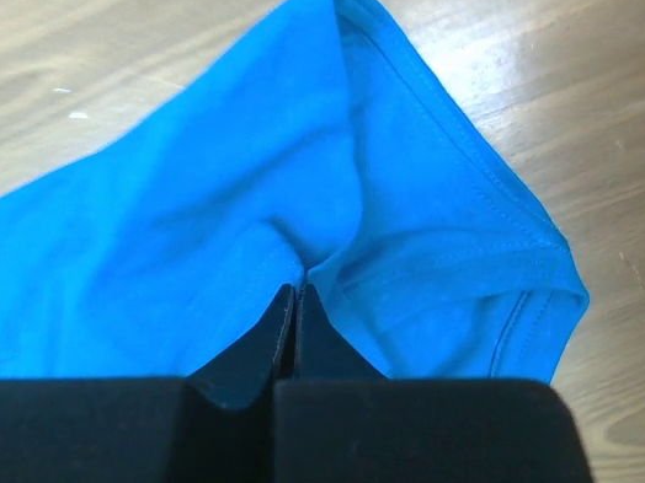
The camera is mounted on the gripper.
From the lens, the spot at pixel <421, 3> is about 164 millimeters away.
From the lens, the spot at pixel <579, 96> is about 166 millimeters away.
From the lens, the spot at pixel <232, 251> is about 185 millimeters away.
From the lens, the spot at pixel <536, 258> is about 172 millimeters away.
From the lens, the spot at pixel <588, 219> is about 174 millimeters away.
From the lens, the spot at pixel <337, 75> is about 165 millimeters away.
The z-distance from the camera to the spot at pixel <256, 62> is 163 millimeters.
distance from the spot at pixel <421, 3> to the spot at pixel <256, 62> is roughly 60 millimeters
